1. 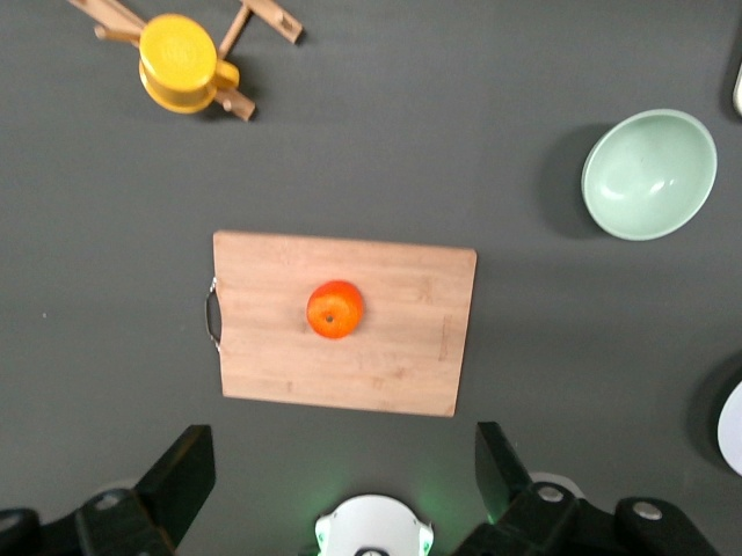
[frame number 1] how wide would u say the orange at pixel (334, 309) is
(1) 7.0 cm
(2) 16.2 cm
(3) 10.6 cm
1
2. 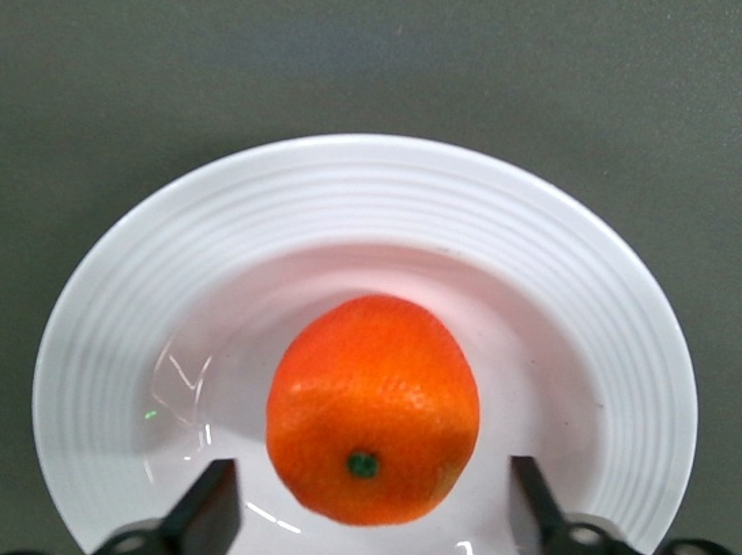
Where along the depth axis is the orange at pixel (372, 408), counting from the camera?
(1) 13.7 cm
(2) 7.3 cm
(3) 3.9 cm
1
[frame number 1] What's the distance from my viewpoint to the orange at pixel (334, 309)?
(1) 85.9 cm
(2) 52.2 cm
2
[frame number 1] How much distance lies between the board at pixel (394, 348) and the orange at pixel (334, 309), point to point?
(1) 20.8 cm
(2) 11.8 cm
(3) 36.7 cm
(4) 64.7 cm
2
